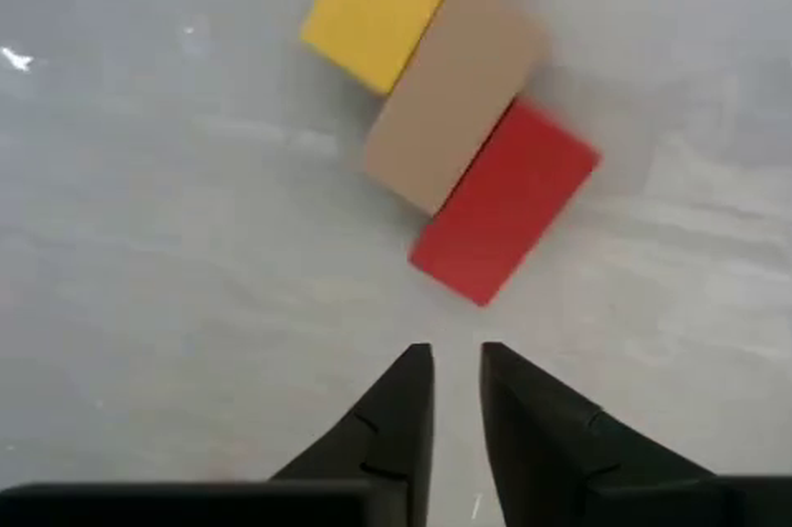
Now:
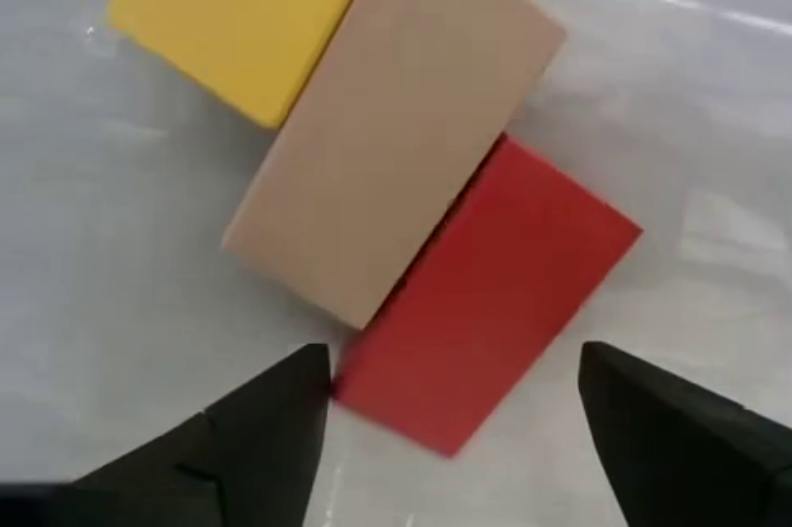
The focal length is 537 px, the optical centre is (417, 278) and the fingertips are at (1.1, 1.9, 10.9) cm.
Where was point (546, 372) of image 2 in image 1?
[541, 252]
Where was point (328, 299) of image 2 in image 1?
[414, 198]
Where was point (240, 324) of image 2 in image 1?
[358, 212]
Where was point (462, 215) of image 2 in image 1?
[489, 150]
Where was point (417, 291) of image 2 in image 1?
[462, 198]
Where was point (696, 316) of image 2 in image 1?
[657, 218]
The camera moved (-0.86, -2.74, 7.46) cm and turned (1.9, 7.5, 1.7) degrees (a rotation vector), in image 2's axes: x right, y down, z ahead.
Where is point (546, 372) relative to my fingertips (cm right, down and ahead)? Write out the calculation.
Match in image 1: (541, 252)
Lens distortion: small
With the camera's turn undone = (541, 252) rotated by (-1.9, -7.5, -1.7) degrees = (468, 268)
Disparity in y = 268 - 372 = -104 px
Pixels from centre = 268 - 278 = -10 px
Depth = (focal length * move down - pixels from centre * move ahead) / disparity = (537 * (-2.74) - (-10) * 7.46) / (-104) = (-1471.38 - (-74.6)) / (-104) = -1396.78 / (-104) = 13.4 cm
Right of the camera = (x - centre x) * depth / focal length = (546 - 417) * 13.4 / 537 = 3.2 cm
Down from the camera = (y - centre y) * depth / focal length = (372 - 278) * 13.4 / 537 = 2.3 cm
Offset = (right, down, depth) - fingertips = (3.2, 2.3, 13.4) - (1.1, 1.9, 10.9) = (2.1, 0.4, 2.5) cm
Between the fingers? no
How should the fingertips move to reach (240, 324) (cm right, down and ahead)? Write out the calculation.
Match in image 1: (358, 212)
Lens distortion: small
With the camera's turn undone = (358, 212) rotated by (-1.9, -7.5, -1.7) degrees = (284, 232)
Disparity in y = 232 - 324 = -92 px
Pixels from centre = 232 - 278 = -46 px
Depth = (focal length * move down - pixels from centre * move ahead) / disparity = (537 * (-2.74) - (-46) * 7.46) / (-92) = (-1471.38 - (-343.16)) / (-92) = -1128.22 / (-92) = 12.3 cm
Right of the camera = (x - centre x) * depth / focal length = (240 - 417) * 12.3 / 537 = -4.1 cm
Down from the camera = (y - centre y) * depth / focal length = (324 - 278) * 12.3 / 537 = 1.1 cm
Offset = (right, down, depth) - fingertips = (-4.1, 1.1, 12.3) - (1.1, 1.9, 10.9) = (-5.2, -0.8, 1.4) cm
Between the fingers? no
